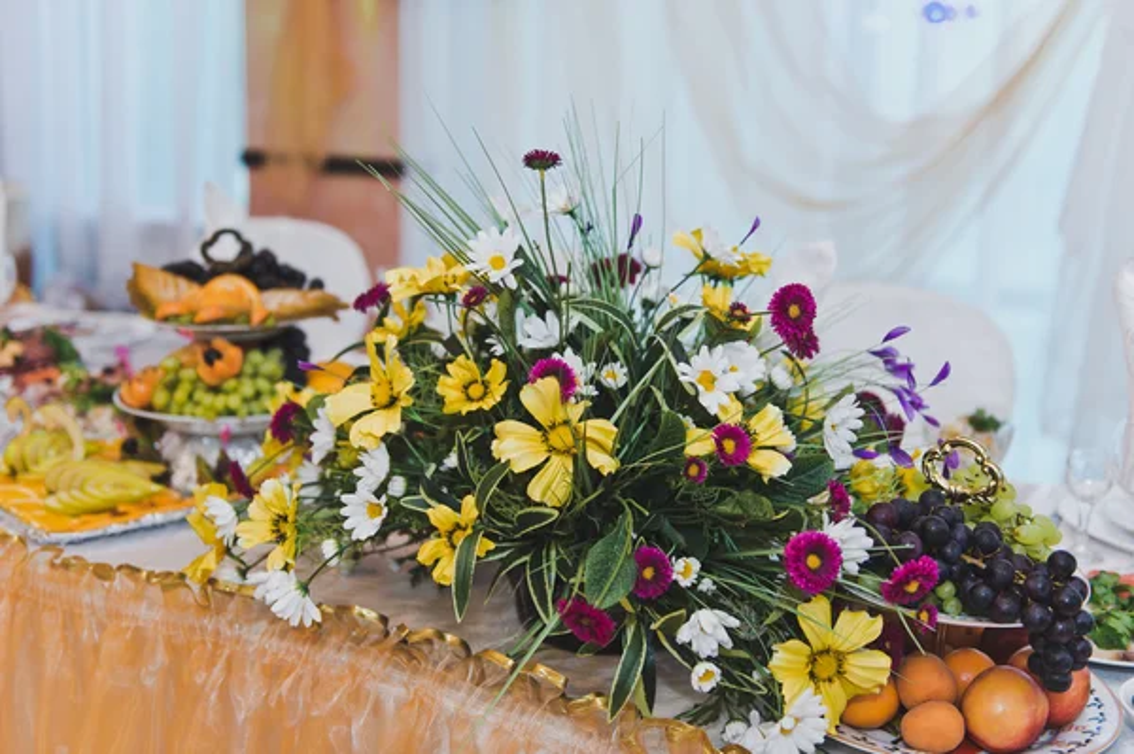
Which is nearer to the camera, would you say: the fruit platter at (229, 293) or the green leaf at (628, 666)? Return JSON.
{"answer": "green leaf"}
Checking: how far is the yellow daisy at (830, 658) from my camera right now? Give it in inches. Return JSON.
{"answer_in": 52}
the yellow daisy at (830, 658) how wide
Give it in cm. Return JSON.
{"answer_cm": 8}
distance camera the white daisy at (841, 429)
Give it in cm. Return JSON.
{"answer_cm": 145}
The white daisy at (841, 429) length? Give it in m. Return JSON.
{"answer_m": 0.06}
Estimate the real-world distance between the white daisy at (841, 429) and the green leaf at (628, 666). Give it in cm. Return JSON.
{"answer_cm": 27}
